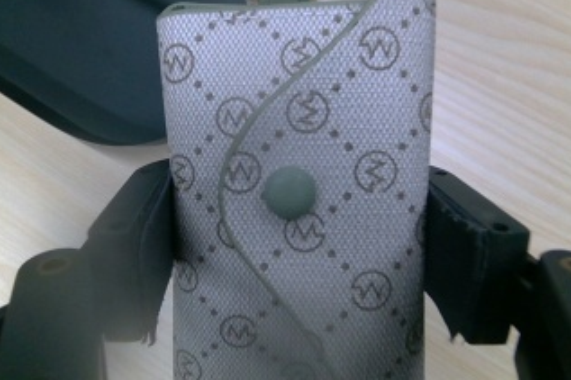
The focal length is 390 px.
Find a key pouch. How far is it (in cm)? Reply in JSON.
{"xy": [298, 78], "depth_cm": 7.5}
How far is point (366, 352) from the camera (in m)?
0.081
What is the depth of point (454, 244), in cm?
7.3
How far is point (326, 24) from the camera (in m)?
0.074
